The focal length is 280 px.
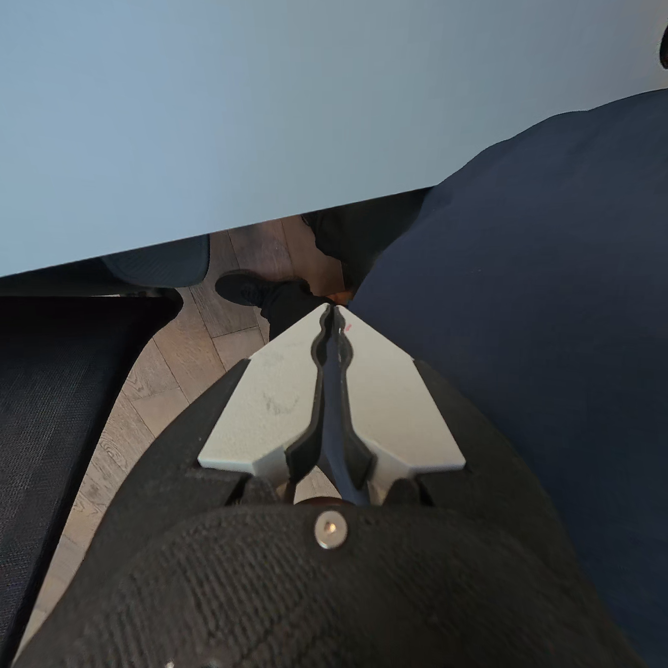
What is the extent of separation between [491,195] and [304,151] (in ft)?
0.361

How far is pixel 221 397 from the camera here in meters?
0.081

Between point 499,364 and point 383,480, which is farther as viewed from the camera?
point 499,364

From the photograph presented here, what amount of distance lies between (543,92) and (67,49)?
27.6cm

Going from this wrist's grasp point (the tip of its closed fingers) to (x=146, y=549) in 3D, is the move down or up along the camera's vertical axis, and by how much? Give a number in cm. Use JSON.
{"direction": "down", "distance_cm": 5.3}

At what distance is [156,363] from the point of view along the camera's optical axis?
0.948m

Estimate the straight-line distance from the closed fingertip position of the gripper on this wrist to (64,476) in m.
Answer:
0.235

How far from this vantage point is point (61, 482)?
0.201 meters

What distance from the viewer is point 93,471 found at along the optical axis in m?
1.055

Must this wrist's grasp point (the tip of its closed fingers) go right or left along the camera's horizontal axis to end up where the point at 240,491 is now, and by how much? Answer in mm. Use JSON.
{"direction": "left", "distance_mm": 20}

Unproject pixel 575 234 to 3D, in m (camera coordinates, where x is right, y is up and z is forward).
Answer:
(0.100, 0.041, 0.116)

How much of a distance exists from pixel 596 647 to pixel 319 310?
0.109 metres

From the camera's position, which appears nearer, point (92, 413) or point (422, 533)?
point (422, 533)

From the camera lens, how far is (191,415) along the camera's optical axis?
0.248 ft

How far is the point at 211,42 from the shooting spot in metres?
0.138

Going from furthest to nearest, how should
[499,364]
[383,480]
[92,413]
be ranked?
[92,413] → [499,364] → [383,480]

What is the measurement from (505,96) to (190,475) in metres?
0.272

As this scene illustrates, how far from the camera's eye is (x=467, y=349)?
0.134 meters

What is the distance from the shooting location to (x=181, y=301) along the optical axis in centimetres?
51.7

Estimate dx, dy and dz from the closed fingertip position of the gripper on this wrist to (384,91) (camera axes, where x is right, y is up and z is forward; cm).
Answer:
(3.0, 13.0, 1.5)

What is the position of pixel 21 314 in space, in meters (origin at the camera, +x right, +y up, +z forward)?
(-0.317, 0.020, 0.284)

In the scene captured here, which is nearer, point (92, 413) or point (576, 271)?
point (576, 271)

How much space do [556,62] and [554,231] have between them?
0.536 ft

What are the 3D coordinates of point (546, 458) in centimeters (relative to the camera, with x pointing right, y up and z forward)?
(7.8, -4.6, 10.3)

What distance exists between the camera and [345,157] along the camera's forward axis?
0.577ft

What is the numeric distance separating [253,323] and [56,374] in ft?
2.435

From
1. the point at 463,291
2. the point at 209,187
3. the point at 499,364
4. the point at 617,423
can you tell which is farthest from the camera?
the point at 209,187
